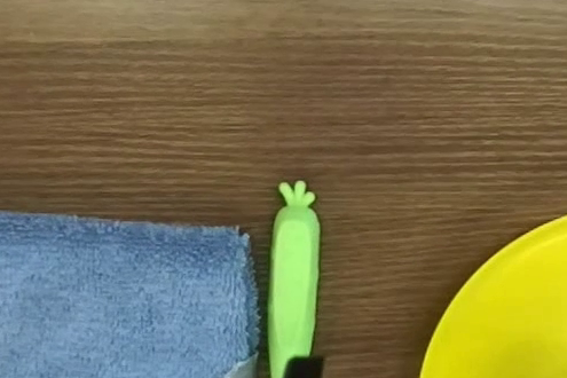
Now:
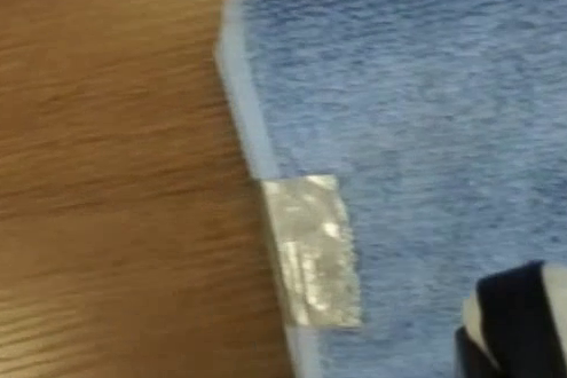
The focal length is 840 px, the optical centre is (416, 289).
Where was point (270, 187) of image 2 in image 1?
out of view
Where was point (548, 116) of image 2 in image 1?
[59, 336]
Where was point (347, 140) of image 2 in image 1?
out of view
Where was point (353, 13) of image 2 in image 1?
out of view
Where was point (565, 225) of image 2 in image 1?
out of view
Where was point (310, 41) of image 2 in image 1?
out of view
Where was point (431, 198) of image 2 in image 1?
out of view
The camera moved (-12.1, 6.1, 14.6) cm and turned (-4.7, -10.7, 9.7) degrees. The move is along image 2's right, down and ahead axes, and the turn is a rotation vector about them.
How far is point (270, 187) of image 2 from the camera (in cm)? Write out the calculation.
In image 1: out of view, so can't triangulate
Depth: about 25.8 cm
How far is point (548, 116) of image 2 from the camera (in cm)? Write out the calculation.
In image 1: (59, 336)
Lens distortion: small
Without the rotation = (59, 336) rotated by (4.7, 10.7, -9.7) degrees = (239, 310)
Disparity in x = 239 - 548 = -309 px
Pixels from centre = 239 - 416 = -177 px
Depth = (focal length * move right - pixels from centre * move ahead) / disparity = (840 * (-12.1) - (-177) * 14.6) / (-309) = (-10164 - (-2584.2)) / (-309) = -7579.8 / (-309) = 24.5 cm
